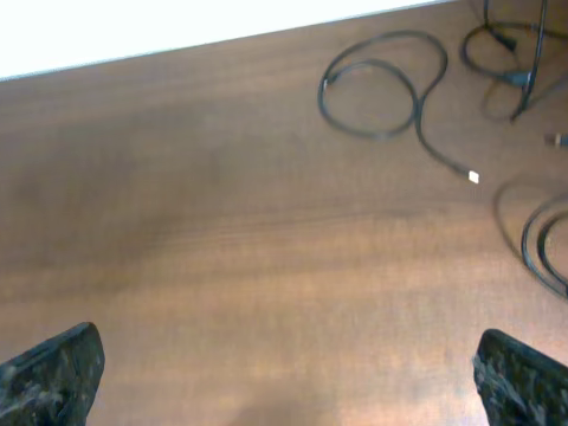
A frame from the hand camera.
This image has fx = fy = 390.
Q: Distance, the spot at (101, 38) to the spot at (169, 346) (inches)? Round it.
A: Estimated: 22 in.
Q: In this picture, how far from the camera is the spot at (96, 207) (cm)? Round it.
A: The camera is 61 cm from the spot at (96, 207).
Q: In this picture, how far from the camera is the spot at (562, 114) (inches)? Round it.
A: Somewhere near 22 in.
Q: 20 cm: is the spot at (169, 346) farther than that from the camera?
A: Yes.
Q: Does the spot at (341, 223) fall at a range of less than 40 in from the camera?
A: Yes.
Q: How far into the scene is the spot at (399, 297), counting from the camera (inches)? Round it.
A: It's roughly 19 in from the lens.
